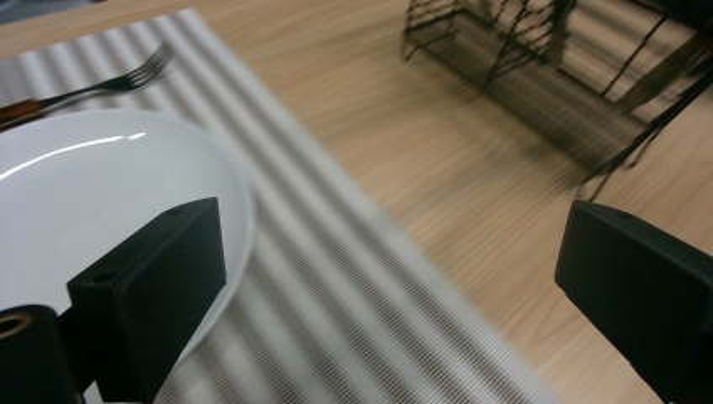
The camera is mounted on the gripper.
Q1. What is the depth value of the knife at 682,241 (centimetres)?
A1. I can't spot any knife.

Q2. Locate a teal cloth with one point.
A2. The camera can't see the teal cloth from here.

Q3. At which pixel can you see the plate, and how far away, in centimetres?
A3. 93,184, 24.0 centimeters

